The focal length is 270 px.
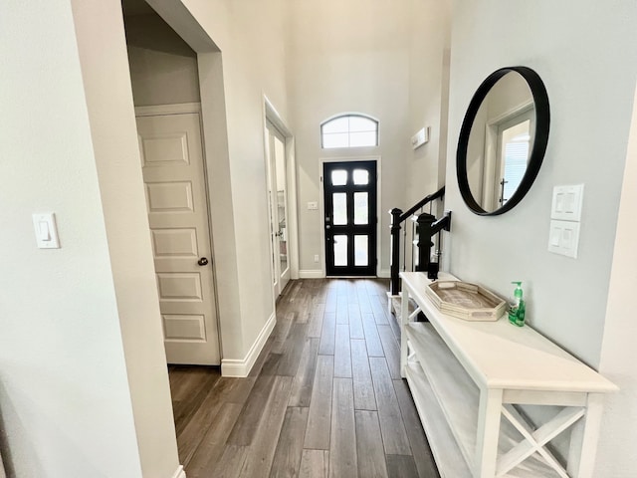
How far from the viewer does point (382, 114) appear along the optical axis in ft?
13.6

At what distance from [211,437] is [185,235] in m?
1.31

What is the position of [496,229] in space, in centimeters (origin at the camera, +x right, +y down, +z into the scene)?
(87, -5, 131)

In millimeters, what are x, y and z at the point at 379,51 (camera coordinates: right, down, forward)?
(913, -2797, 4008)

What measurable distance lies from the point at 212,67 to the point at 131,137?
40.7 inches

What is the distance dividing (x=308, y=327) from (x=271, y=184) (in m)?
1.73

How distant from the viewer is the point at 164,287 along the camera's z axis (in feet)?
6.84

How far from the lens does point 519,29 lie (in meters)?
1.12

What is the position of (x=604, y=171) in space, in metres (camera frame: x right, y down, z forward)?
(0.81, -0.19, 0.77)

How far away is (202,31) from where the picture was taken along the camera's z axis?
151 centimetres

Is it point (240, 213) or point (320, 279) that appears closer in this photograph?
point (240, 213)

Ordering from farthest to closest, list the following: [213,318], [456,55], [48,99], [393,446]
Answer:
[213,318] > [456,55] > [393,446] > [48,99]

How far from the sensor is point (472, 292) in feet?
4.54

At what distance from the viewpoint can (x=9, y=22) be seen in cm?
83

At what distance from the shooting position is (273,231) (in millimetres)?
3461

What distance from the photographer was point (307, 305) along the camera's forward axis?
11.2 feet

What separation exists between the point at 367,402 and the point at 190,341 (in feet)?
4.66

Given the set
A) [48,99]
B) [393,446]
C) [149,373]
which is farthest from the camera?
[393,446]

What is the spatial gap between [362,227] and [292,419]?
3219 millimetres

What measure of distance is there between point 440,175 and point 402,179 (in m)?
1.48

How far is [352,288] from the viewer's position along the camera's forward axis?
158 inches

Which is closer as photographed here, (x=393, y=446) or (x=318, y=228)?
(x=393, y=446)

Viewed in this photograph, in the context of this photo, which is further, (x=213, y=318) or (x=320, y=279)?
(x=320, y=279)
